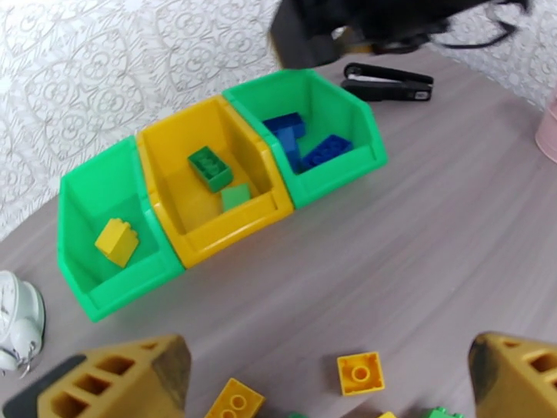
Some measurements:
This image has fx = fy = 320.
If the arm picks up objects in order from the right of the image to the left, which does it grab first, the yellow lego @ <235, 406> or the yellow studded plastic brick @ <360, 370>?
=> the yellow studded plastic brick
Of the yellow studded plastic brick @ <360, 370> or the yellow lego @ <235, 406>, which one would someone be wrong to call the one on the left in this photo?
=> the yellow studded plastic brick
